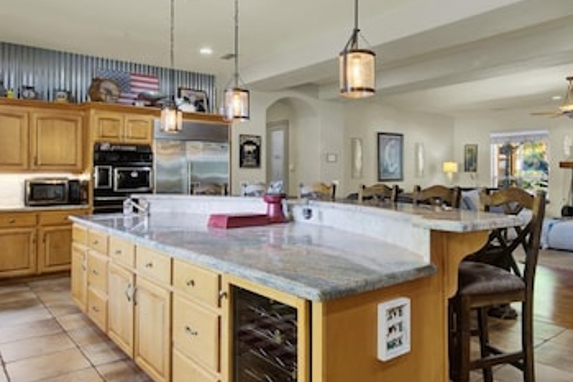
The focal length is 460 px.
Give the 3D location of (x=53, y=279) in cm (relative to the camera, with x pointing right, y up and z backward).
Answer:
(-263, -100, -557)

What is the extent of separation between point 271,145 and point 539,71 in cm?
484

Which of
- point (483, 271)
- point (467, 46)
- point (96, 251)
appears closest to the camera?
point (483, 271)

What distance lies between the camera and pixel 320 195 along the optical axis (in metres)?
3.83

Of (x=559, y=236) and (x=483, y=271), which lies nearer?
(x=483, y=271)

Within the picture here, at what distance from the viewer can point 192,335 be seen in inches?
84.6

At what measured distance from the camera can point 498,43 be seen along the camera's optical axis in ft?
16.8

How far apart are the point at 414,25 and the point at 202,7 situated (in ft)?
6.38

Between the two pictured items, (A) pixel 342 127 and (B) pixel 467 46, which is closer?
(B) pixel 467 46

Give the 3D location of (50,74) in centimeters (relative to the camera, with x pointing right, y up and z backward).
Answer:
(-286, 144, -594)

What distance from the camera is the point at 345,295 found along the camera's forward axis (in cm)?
148

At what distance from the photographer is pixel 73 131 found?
5.69 metres

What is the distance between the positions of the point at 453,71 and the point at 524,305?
4.49 m

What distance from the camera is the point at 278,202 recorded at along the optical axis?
10.5ft

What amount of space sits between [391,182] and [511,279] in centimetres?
800

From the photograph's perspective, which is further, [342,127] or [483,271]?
[342,127]

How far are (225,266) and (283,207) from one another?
1.43 m

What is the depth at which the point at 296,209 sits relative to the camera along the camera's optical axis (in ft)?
10.5

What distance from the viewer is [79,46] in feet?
18.7

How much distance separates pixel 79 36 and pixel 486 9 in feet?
14.0

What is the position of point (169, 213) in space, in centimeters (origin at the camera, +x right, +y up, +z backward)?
(-98, -19, -410)

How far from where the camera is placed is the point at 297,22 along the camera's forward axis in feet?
15.2

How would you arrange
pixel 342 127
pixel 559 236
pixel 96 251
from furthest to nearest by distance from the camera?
pixel 342 127 > pixel 559 236 > pixel 96 251
